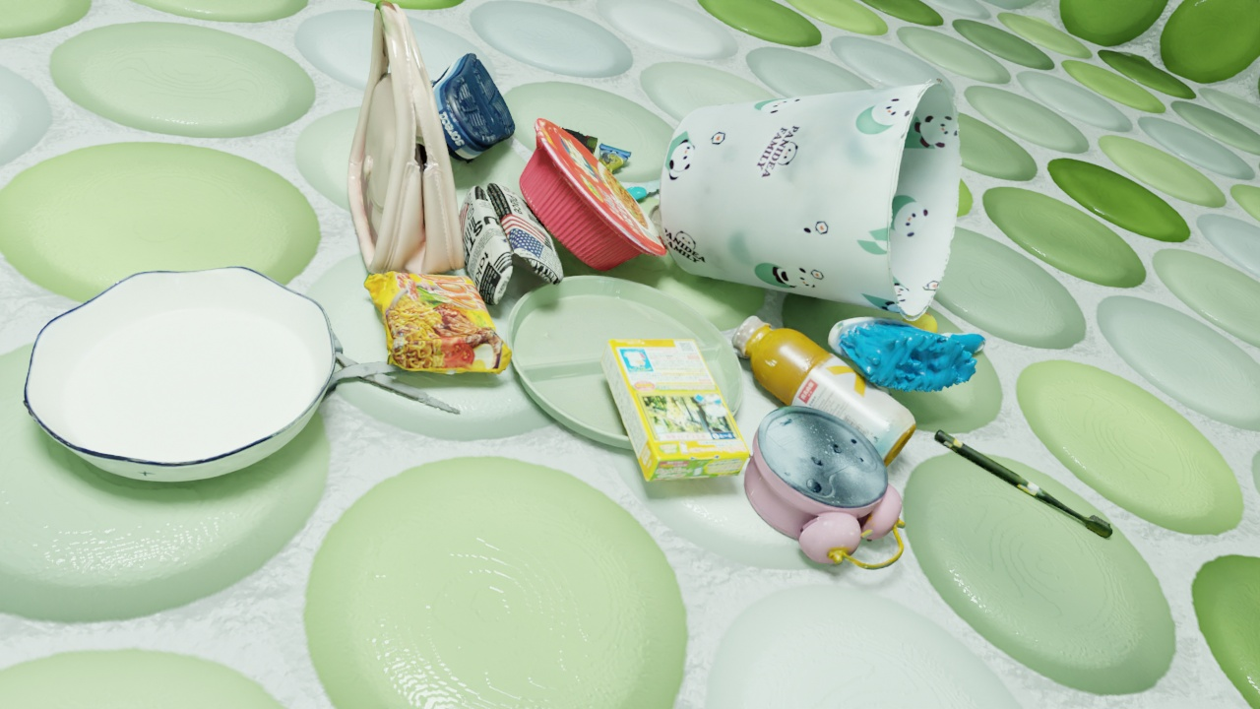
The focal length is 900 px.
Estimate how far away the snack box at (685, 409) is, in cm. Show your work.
Edges: (647, 339), (702, 477)
Actual size across the view: about 12.7 cm
Apparent size = sqrt((702 - 647)^2 + (477 - 339)^2) = 149 px
Depth = focal length * actual size / apparent size = 900 * 12.7 / 149 = 76.7 cm
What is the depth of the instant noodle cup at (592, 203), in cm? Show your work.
Edges: (535, 120), (665, 255)
Actual size across the view: about 19.5 cm
Apparent size = sqrt((665 - 535)^2 + (255 - 120)^2) = 187 px
Depth = focal length * actual size / apparent size = 900 * 19.5 / 187 = 93.9 cm
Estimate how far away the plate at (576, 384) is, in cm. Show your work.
Edges: (511, 362), (739, 362)
Actual size across the view: about 21.4 cm
Apparent size = 739 - 511 = 228 px
Depth = focal length * actual size / apparent size = 900 * 21.4 / 228 = 84.5 cm
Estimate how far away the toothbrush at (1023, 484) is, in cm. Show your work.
Edges: (935, 432), (1112, 533)
Actual size across the view: about 20.1 cm
Apparent size = sqrt((1112 - 935)^2 + (533 - 432)^2) = 204 px
Depth = focal length * actual size / apparent size = 900 * 20.1 / 204 = 88.7 cm
